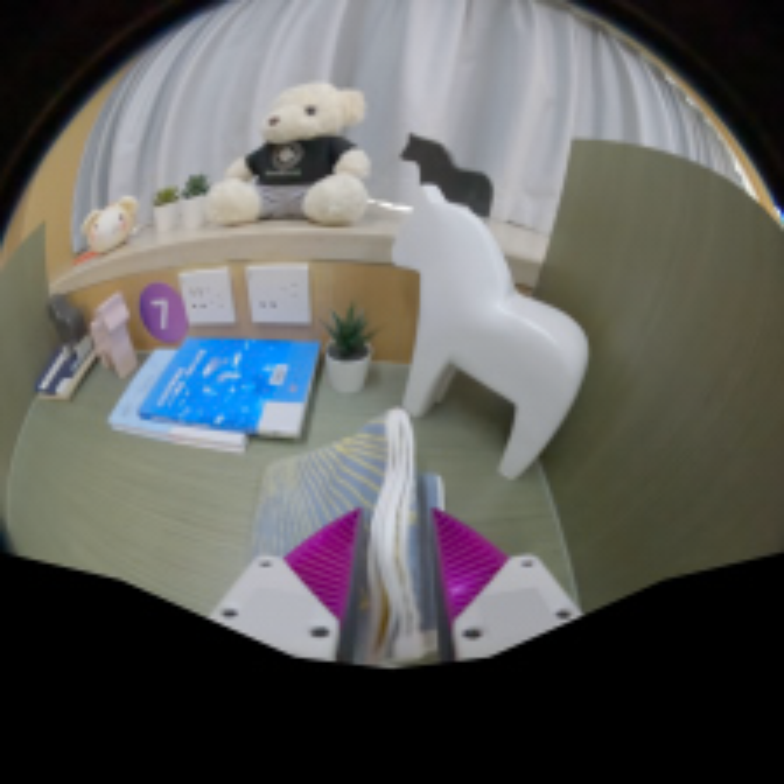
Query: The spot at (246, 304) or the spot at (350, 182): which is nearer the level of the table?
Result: The spot at (246, 304) is lower.
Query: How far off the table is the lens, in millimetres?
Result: It's 282 millimeters up.
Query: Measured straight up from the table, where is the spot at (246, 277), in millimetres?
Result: Its height is 136 millimeters.
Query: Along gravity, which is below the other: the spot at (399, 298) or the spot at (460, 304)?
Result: The spot at (399, 298) is lower.
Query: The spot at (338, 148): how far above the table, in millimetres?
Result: Its height is 311 millimeters.
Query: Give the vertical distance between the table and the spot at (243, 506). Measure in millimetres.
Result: It's 0 millimeters up.
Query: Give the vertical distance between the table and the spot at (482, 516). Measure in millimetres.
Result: It's 0 millimeters up.
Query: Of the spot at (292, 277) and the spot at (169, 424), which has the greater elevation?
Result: The spot at (292, 277) is higher.
